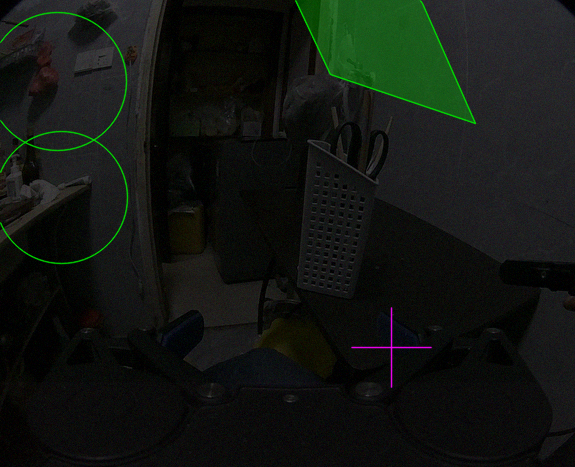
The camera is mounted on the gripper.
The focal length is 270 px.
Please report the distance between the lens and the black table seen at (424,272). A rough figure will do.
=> approximately 43 cm
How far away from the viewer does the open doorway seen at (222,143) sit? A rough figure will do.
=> approximately 137 cm
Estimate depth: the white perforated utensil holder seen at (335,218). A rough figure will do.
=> approximately 30 cm
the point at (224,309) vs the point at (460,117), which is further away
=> the point at (224,309)
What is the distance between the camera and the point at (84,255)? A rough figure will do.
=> approximately 96 cm
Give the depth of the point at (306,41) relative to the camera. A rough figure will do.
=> approximately 145 cm
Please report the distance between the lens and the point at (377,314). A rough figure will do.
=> approximately 31 cm
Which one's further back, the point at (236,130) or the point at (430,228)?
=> the point at (236,130)
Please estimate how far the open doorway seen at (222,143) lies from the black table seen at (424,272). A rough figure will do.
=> approximately 128 cm
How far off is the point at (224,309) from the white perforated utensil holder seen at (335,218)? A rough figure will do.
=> approximately 131 cm
